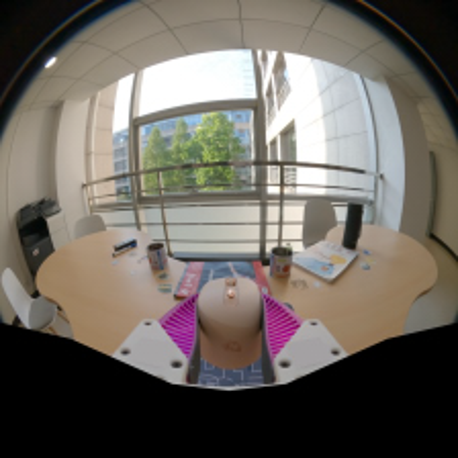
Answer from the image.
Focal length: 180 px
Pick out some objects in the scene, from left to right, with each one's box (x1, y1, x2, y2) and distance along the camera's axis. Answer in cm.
white chair: [74, 215, 106, 239]; 131.5 cm
metal mug: [147, 243, 168, 270]; 59.7 cm
metal mug: [270, 247, 292, 278]; 53.1 cm
open book: [292, 241, 358, 282]; 61.1 cm
white chair: [303, 198, 337, 247]; 141.3 cm
black cylindrical bottle: [341, 202, 364, 249]; 67.0 cm

